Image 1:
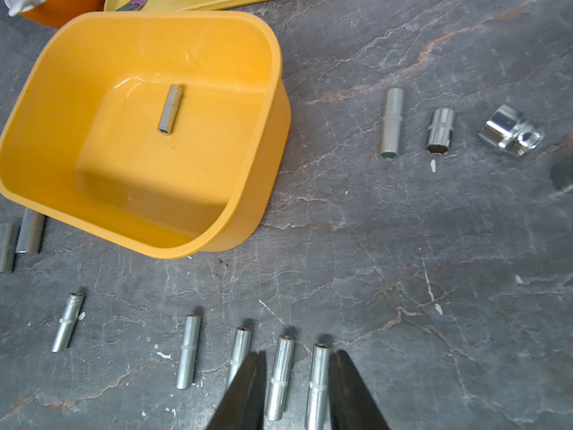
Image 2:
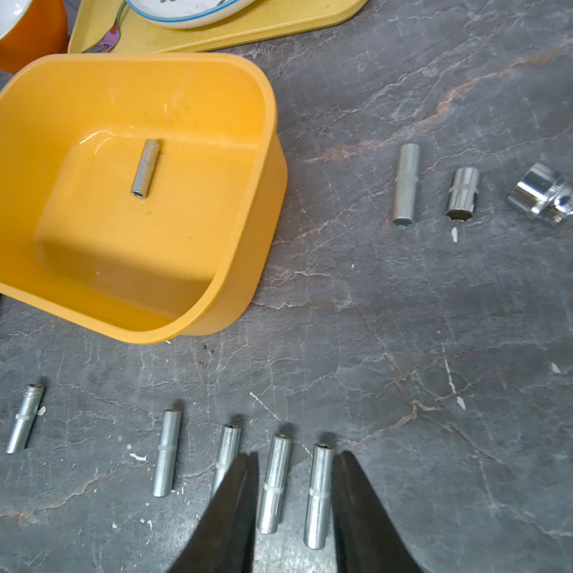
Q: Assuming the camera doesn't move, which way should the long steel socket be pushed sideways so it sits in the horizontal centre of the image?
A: right
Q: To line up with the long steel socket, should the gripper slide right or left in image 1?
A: left
